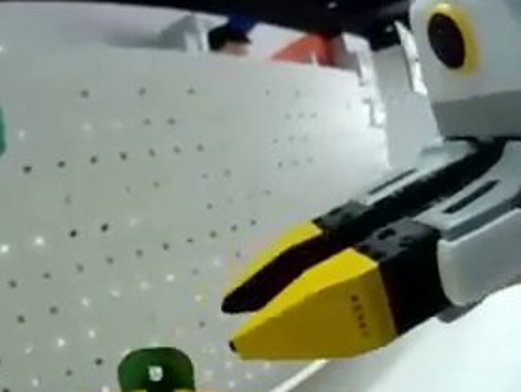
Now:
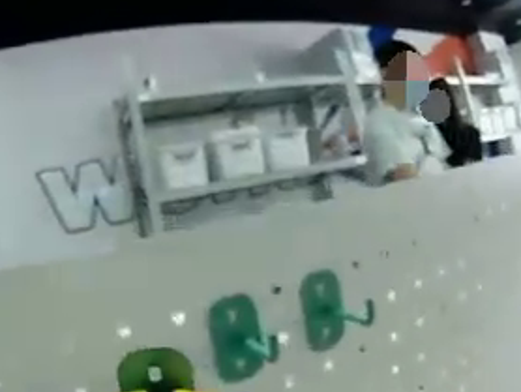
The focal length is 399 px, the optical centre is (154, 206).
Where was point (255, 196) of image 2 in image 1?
hidden
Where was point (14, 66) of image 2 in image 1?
out of view
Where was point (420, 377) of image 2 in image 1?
[103, 215]
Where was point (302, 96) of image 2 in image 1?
hidden
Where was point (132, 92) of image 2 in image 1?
out of view
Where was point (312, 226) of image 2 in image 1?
out of view
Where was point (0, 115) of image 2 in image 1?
out of view
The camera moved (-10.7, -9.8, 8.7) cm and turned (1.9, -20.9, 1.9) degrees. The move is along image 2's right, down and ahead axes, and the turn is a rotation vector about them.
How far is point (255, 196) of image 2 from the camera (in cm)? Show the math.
Match in image 1: hidden, so can't triangulate
Estimated depth ≈ 255.7 cm
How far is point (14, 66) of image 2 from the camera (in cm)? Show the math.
Match in image 1: out of view, so can't triangulate
Estimated depth ≈ 260.9 cm
